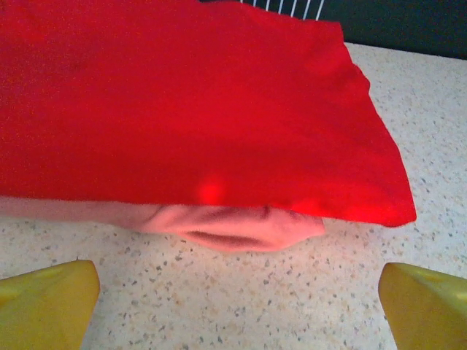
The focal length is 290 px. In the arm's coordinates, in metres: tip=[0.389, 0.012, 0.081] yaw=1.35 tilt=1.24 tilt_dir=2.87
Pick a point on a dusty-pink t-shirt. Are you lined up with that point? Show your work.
Dusty-pink t-shirt: pixel (233, 226)
Where the gripper would land if it went straight down: (217, 335)
Offset right in the picture ≈ 0.004 m
Offset up in the picture ≈ 0.049 m
Picture right, in the arm's axes = (cos(yaw), sin(yaw)) = (cos(1.35), sin(1.35)) = (0.219, 0.976)
Picture up, in the arm's axes = (-sin(yaw), cos(yaw)) = (-0.976, 0.219)
Move = offset right × picture right + offset up × picture up = 0.004 × (0.219, 0.976) + 0.049 × (-0.976, 0.219) = (-0.047, 0.015) m
Target = tip + move = (0.389, 0.012) + (-0.047, 0.015) = (0.342, 0.027) m
Length of the move = √((-0.047)² + 0.015²) = 0.049 m
Lined up (within 0.02 m)? 0.049 ≥ 0.02, so no
